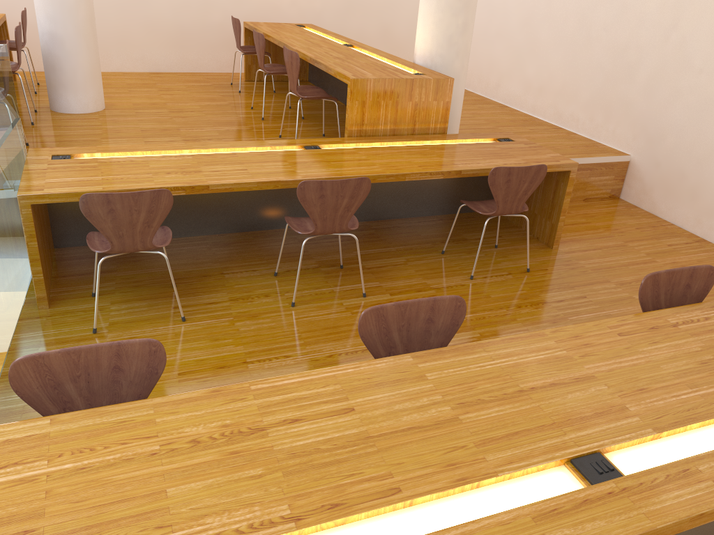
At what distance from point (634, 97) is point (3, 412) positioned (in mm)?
4884

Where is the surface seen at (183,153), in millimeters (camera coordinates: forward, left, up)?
(3602, 1009, 664)

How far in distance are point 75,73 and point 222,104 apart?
127 centimetres

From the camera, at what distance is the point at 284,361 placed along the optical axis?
2.83 m

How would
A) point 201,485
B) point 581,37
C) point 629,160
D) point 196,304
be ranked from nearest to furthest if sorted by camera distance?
point 201,485 < point 196,304 < point 629,160 < point 581,37

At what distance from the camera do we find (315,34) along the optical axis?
596 cm

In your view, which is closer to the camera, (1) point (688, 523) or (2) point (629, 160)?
(1) point (688, 523)

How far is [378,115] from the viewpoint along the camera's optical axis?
13.6 ft

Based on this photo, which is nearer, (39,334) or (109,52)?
(39,334)

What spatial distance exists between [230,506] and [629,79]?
4.94 m

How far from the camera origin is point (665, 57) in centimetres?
471

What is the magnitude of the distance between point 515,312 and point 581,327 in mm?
1286

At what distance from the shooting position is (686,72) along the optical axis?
4.56 metres

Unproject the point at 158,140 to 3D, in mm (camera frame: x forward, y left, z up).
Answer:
(4537, 1455, 934)

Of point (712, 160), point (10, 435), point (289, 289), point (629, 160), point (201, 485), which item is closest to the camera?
point (201, 485)

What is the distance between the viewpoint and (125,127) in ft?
15.7

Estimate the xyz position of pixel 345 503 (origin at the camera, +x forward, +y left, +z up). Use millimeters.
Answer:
(1354, 25, -517)

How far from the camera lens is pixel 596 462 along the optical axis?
5.01ft

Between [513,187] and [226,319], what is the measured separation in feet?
5.74

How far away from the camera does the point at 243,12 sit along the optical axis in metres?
6.96

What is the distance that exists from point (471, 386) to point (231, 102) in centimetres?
474

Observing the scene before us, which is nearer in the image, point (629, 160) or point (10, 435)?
point (10, 435)

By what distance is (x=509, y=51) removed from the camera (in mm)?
6475
